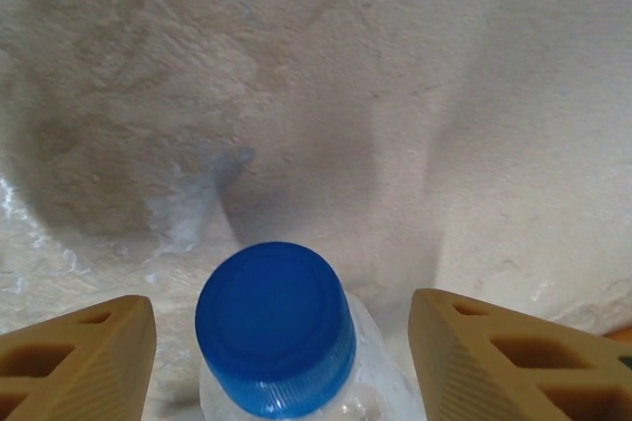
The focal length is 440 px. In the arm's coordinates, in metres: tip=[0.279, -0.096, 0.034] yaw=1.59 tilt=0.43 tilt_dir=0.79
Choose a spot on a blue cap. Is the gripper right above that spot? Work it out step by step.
Blue cap: pixel (278, 323)
Spot straight below the gripper: (277, 310)
Offset right in the image ≈ -0.002 m
Offset up in the image ≈ 0.012 m (as if seen from straight overhead; perspective puts the point's pixel below the landing spot)
Image right, in the arm's axes = (cos(yaw), sin(yaw)) = (cos(1.59), sin(1.59)) = (-0.019, 1.000)
Image up, in the arm's axes = (-sin(yaw), cos(yaw)) = (-1.000, -0.019)
Move = offset right × image right + offset up × image up = -0.002 × (-0.019, 1.000) + 0.012 × (-1.000, -0.019) = (-0.012, -0.002) m
New position = tip + move = (0.279, -0.096) + (-0.012, -0.002) = (0.267, -0.098) m
Distance to move = √((-0.012)² + (-0.002)²) = 0.012 m
Lined up (within 0.02 m)? 0.012 < 0.02, so yes
